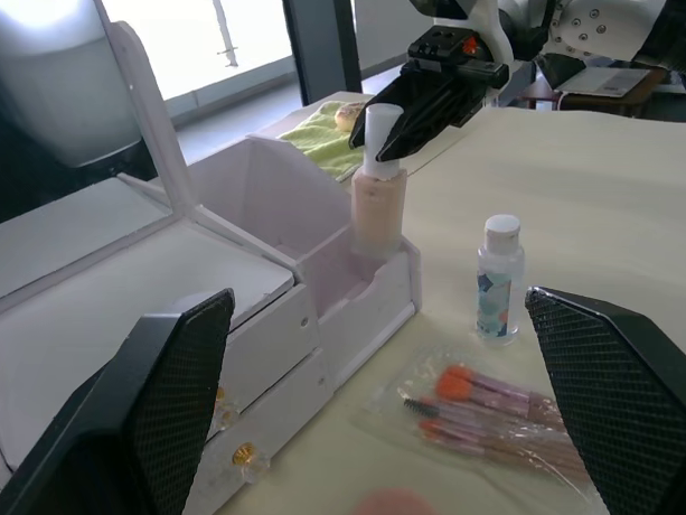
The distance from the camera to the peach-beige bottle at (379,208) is 325 millimeters.
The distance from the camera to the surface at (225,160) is 400 millimeters.
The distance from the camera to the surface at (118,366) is 66 millimeters.
